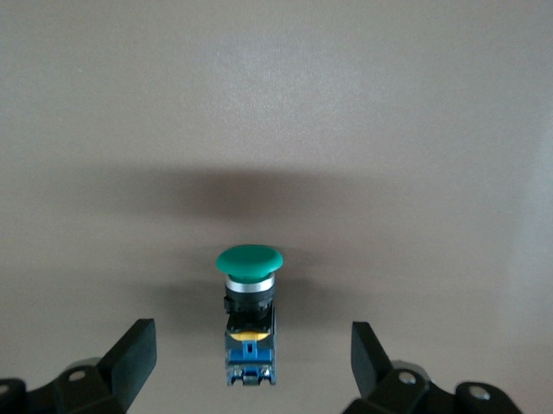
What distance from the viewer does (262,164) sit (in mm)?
203

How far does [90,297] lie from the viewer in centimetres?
21.7

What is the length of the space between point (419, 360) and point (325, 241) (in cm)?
11.3

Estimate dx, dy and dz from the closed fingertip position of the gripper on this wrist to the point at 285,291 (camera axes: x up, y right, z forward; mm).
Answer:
(5, 15, 57)

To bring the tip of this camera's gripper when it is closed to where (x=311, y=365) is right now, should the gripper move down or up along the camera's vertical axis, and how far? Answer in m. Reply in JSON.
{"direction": "down", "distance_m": 0.050}

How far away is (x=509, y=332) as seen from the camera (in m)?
0.231

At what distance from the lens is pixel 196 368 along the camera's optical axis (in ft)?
0.756

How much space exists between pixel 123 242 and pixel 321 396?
0.174m

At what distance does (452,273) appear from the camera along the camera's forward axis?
221 mm

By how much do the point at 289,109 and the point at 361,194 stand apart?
0.068 m

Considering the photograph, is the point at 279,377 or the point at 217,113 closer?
the point at 217,113

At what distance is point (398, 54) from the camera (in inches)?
7.58

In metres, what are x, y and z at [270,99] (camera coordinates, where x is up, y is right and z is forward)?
(0.064, -0.005, 0.196)

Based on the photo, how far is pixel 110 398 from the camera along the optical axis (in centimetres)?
9.1

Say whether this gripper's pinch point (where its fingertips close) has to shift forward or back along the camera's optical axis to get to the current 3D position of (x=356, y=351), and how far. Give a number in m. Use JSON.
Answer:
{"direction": "back", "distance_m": 0.025}

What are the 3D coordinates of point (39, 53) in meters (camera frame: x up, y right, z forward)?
(0.087, -0.135, 0.187)

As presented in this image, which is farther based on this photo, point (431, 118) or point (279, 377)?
point (279, 377)

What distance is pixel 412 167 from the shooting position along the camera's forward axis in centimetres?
20.6

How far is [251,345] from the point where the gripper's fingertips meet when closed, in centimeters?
3.7

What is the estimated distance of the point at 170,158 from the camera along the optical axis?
0.659 ft

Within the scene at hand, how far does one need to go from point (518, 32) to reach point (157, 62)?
8.22 inches

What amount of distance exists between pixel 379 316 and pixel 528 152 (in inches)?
5.52

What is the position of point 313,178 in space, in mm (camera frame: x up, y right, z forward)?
(18, 21, 206)

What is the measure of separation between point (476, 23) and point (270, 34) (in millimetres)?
118

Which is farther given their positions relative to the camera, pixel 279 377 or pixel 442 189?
pixel 279 377
